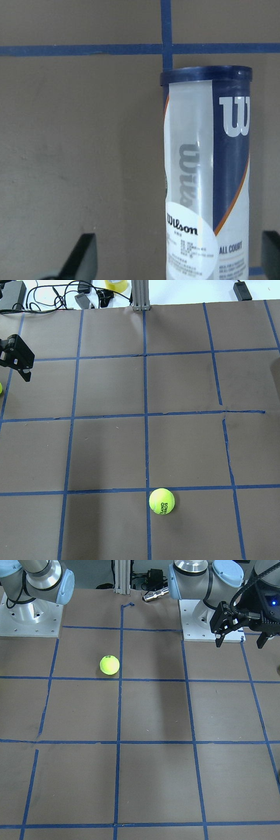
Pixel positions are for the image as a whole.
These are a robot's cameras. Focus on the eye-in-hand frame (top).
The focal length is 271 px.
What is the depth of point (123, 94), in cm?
26.7
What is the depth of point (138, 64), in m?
0.265
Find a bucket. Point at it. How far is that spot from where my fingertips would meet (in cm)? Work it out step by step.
Where the fingertips would meet: pixel (177, 238), depth ~ 16.0 cm
Bucket: pixel (208, 175), depth ~ 20.7 cm
Forward = object depth - fingertip depth = 20.7 - 16.0 = 4.7 cm
Right of the fingertips ~ 2.7 cm
Down from the fingertips ~ -3.1 cm
Total distance = sqrt(forward**2 + right**2 + down**2) = sqrt(4.7**2 + 2.7**2 + (-3.1)**2) = 6.2 cm
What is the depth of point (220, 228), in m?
0.212
